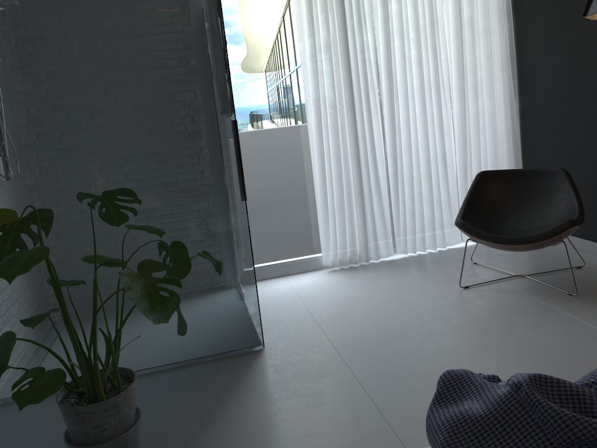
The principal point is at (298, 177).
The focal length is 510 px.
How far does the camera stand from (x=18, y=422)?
7.85ft

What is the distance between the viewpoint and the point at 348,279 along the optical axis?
3.85 m

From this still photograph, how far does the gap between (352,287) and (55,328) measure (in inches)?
81.3

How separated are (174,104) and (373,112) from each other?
1.90 meters

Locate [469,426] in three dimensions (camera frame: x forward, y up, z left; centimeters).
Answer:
(110, -53, -36)

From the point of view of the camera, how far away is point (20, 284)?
2.55 metres

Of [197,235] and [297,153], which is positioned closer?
[197,235]

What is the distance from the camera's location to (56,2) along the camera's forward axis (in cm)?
246

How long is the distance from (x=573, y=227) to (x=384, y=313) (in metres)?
1.22

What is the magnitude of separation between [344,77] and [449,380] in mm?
3052

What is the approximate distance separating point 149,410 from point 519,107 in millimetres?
3634

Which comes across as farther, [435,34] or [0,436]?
[435,34]

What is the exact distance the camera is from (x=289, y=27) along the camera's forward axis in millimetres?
3977

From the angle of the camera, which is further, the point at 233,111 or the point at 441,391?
the point at 233,111

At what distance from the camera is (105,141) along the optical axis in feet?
8.44

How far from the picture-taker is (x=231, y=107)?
269 cm

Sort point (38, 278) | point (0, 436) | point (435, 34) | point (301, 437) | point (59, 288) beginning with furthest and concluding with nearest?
point (435, 34) → point (38, 278) → point (0, 436) → point (301, 437) → point (59, 288)

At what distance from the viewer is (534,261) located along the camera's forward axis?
3768mm

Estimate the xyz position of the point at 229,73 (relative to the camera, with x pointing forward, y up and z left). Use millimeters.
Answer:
(2678, 545, 359)

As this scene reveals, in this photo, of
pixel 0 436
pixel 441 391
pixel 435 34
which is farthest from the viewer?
pixel 435 34

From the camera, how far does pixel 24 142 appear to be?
249 cm

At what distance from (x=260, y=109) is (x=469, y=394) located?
3067 mm

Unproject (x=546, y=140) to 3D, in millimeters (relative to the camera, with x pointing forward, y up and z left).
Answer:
(4081, 294, -1966)
